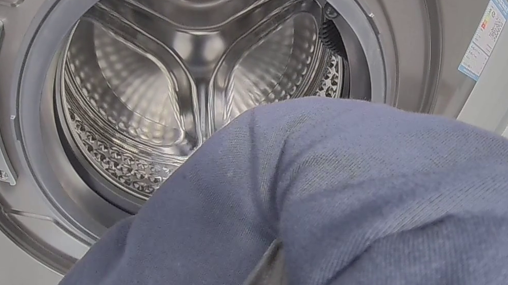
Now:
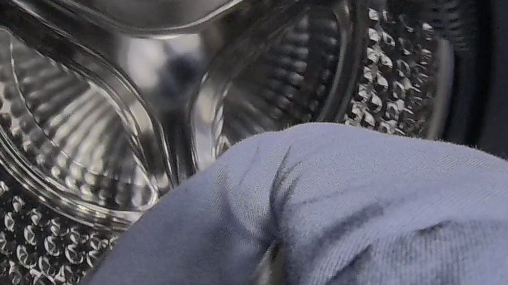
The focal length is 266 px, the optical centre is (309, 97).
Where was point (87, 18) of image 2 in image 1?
[151, 17]
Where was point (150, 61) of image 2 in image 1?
[188, 46]
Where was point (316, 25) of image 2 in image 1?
[298, 24]
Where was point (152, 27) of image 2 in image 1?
[190, 26]
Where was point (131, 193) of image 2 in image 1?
[167, 131]
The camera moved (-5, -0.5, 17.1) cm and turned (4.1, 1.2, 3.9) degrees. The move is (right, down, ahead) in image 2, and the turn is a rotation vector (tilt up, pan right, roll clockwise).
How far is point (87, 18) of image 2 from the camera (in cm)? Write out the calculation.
Match in image 1: (151, 17)
Lens distortion: too large to triangulate
Depth: about 20.7 cm
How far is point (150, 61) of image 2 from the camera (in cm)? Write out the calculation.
Match in image 1: (188, 46)
Lens distortion: too large to triangulate
Depth: about 24.6 cm
